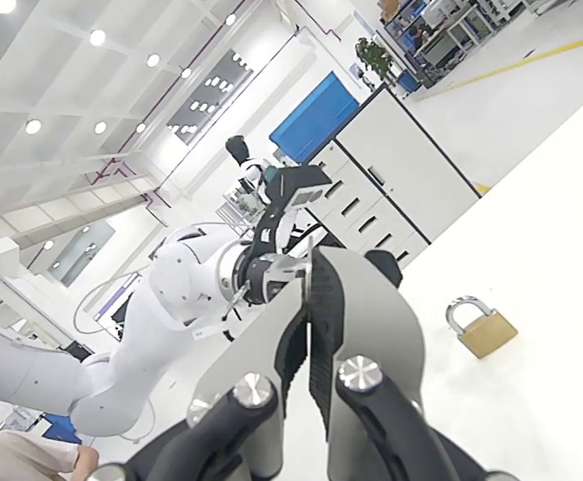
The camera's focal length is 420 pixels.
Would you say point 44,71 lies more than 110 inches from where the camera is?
yes
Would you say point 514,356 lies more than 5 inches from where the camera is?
yes
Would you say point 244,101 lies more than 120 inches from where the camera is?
yes
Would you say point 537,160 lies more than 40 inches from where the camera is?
no
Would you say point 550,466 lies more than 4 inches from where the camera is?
yes
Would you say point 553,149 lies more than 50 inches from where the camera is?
no
